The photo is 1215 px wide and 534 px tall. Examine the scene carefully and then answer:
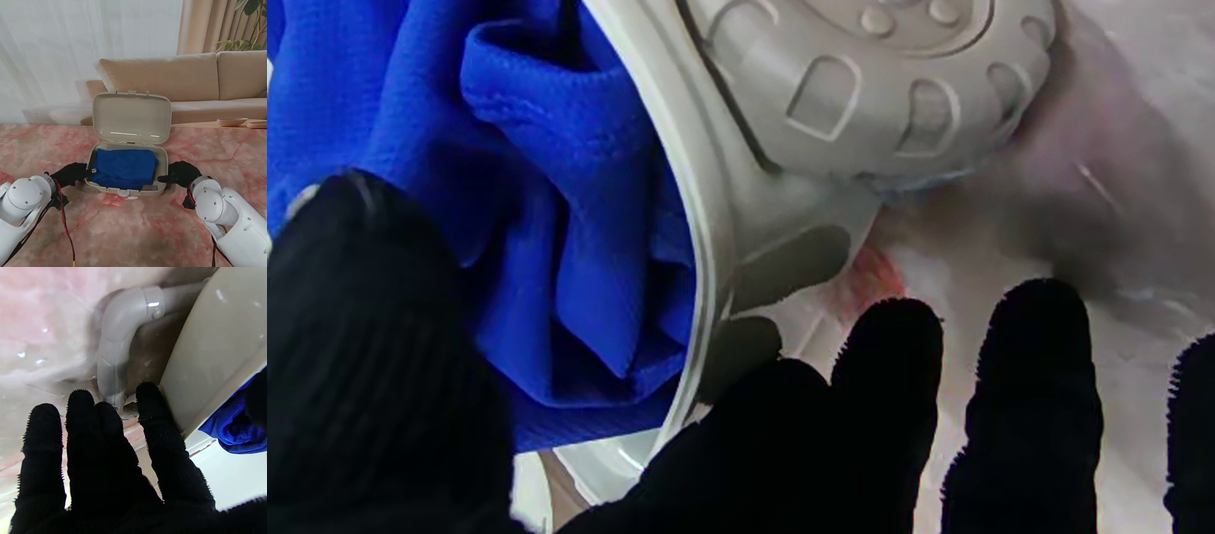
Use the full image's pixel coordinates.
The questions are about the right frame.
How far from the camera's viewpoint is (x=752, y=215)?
10.9cm

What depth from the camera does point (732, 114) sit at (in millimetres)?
108

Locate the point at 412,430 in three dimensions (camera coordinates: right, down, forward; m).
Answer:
(-0.025, 0.012, 0.066)

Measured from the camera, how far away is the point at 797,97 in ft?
0.340

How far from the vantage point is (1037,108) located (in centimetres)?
15.0

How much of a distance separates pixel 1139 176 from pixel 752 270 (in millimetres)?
71

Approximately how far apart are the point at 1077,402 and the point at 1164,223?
0.123 feet

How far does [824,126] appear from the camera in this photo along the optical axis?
0.105m

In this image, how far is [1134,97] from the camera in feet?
0.442

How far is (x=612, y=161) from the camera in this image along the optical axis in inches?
4.78

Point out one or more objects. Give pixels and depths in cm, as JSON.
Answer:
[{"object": "wheel", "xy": [867, 11], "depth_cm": 11.0}]

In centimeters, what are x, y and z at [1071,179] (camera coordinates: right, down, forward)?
(5.8, -1.6, 15.3)

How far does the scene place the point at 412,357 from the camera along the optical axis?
0.069 metres
